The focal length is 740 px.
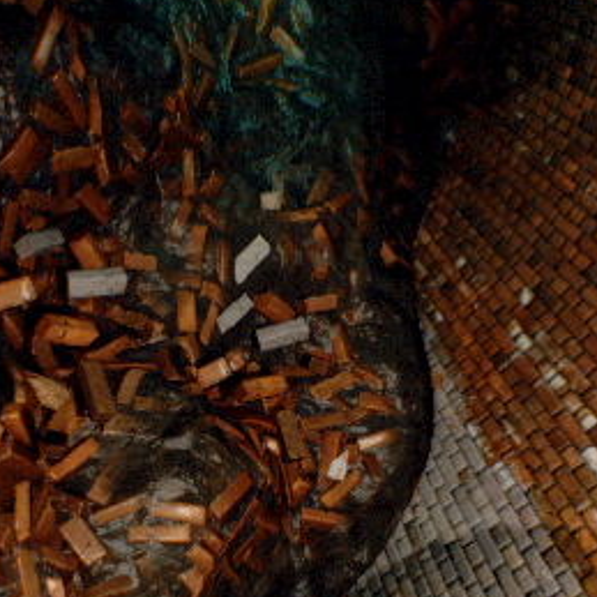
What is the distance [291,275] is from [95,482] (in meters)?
1.87

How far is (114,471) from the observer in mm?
3687

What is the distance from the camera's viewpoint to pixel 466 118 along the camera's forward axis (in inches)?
259

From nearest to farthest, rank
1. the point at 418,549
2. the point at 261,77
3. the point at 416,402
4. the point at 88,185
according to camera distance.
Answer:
the point at 88,185
the point at 418,549
the point at 416,402
the point at 261,77

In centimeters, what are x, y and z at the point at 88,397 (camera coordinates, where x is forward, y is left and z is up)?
(371, 109, -52)

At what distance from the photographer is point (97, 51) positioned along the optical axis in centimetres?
397

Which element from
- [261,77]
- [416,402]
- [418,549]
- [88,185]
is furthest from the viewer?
[261,77]

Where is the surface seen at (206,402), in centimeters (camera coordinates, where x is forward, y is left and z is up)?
(408, 53, -60)

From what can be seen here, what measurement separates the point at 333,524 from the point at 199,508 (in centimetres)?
119

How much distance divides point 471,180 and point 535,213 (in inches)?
35.8

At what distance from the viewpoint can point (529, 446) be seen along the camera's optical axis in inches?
171

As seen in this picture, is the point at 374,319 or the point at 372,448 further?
the point at 374,319

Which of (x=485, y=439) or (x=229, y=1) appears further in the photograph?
(x=229, y=1)

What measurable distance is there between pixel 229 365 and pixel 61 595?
194 centimetres

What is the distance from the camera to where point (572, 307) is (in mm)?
4708

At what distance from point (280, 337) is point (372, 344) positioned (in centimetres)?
64

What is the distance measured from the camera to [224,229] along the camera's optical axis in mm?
4598

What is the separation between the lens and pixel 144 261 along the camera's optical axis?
4.35 m

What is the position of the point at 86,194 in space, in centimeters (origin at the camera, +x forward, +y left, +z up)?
(402, 115, 53)

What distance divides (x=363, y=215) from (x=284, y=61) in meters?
1.17

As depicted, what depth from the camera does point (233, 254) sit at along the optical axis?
461 cm

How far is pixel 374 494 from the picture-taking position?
4516 millimetres

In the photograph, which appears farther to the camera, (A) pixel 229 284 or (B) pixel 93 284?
(A) pixel 229 284
